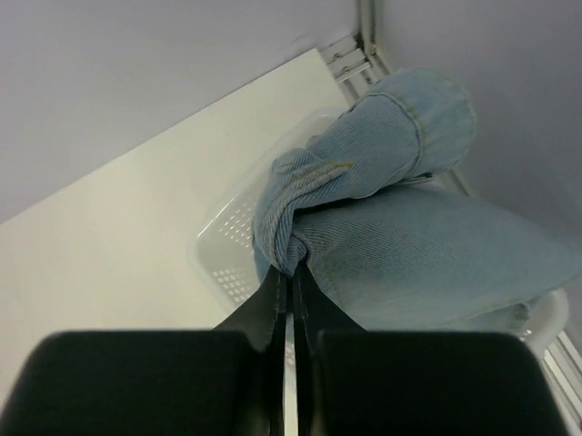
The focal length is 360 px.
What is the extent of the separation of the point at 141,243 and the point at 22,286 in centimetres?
23.2

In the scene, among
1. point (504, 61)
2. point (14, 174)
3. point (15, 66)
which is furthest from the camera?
point (14, 174)

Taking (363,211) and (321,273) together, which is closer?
(321,273)

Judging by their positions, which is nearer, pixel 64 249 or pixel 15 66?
pixel 15 66

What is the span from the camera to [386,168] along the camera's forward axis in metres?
0.17

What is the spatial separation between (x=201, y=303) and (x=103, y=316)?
16.7 centimetres

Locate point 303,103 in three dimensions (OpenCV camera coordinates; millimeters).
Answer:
(13, -186, 556)

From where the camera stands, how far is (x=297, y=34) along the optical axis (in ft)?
1.75

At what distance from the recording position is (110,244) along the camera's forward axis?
0.57m

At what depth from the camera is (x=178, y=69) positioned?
0.50 metres

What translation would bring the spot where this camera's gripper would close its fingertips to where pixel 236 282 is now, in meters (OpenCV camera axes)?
(-0.071, 0.056, 0.297)

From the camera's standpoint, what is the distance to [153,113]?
1.812 feet

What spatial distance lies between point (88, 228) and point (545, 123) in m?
0.64

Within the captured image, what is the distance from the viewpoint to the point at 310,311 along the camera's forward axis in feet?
0.30

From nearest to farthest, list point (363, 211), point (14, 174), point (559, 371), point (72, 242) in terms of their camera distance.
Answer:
1. point (363, 211)
2. point (559, 371)
3. point (14, 174)
4. point (72, 242)

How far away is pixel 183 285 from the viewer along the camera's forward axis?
0.53 metres

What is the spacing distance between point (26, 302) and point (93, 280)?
13.0 cm

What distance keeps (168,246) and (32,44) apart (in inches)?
11.84

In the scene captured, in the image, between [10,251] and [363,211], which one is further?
[10,251]

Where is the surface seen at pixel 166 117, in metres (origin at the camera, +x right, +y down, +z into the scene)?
(-0.207, -0.169, 0.574)

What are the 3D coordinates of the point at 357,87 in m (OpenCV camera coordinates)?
(0.101, -0.216, 0.569)

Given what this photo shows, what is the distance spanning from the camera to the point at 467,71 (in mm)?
378

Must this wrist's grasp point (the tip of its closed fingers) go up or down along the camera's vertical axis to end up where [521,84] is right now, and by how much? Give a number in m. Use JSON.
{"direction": "up", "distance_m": 0.140}

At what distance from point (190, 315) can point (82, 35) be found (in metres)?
0.38

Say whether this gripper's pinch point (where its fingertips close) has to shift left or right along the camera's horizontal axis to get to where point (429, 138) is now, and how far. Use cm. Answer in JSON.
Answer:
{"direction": "right", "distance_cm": 6.7}

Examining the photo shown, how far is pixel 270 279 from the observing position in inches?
4.72

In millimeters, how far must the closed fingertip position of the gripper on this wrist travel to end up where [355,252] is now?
32
